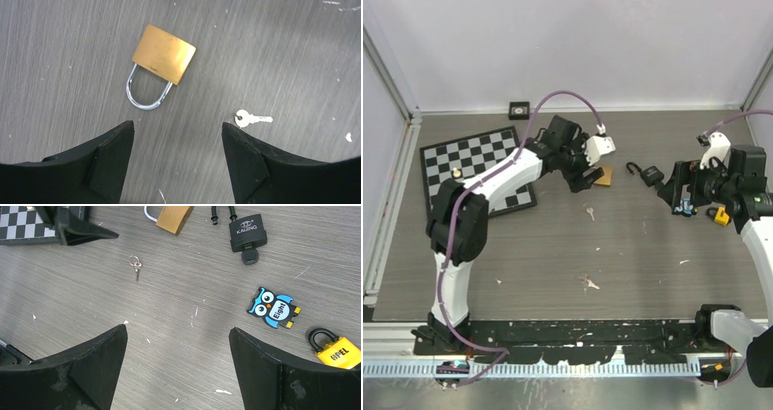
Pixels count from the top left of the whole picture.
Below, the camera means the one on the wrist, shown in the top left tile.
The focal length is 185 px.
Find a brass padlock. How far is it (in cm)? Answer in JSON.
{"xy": [164, 53], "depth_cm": 21.8}
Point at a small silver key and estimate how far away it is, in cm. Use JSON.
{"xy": [251, 118], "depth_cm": 22.5}
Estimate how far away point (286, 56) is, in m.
0.21
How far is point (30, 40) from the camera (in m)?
0.26
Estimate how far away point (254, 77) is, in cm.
22.1
